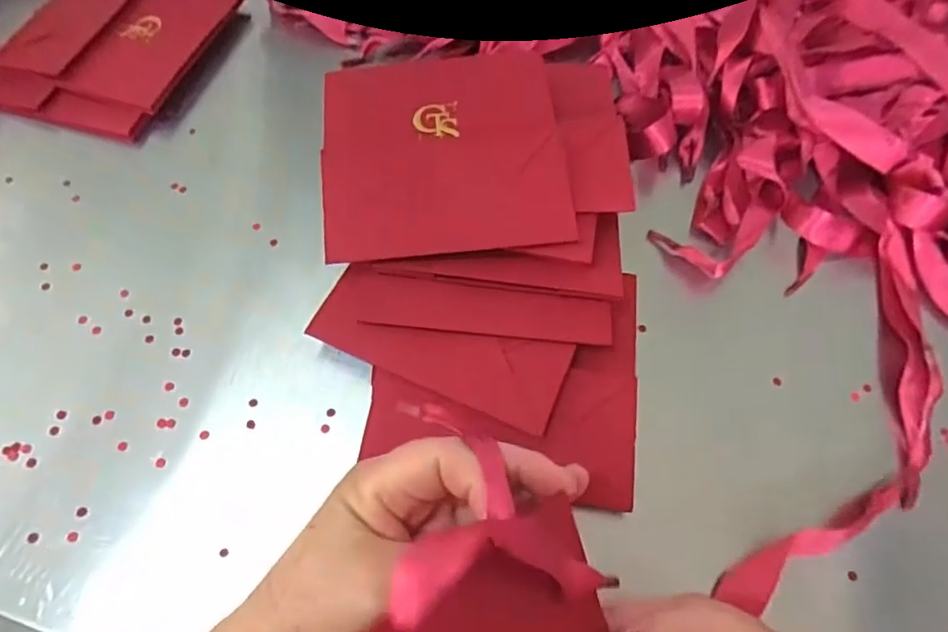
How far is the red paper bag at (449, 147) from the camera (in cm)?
35.6
